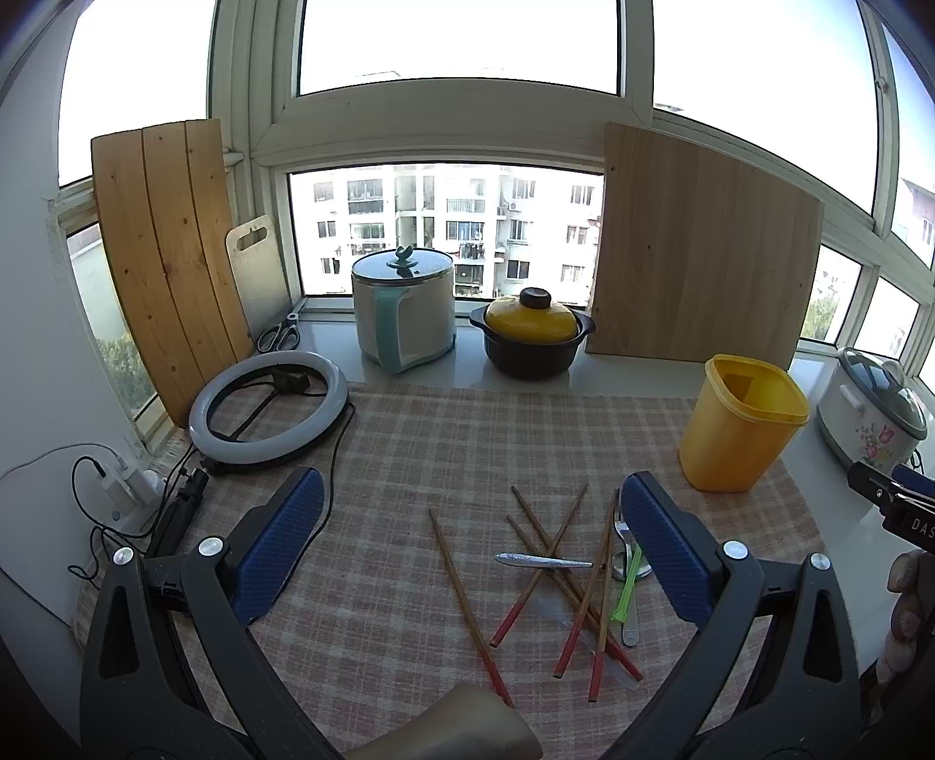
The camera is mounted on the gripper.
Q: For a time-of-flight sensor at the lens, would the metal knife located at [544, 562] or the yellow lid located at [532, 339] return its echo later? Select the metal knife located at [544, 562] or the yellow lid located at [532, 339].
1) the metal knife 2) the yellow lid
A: 2
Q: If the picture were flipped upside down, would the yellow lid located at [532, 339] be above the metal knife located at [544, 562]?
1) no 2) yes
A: 1
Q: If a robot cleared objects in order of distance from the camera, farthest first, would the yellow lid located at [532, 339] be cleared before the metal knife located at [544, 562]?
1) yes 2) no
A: 1
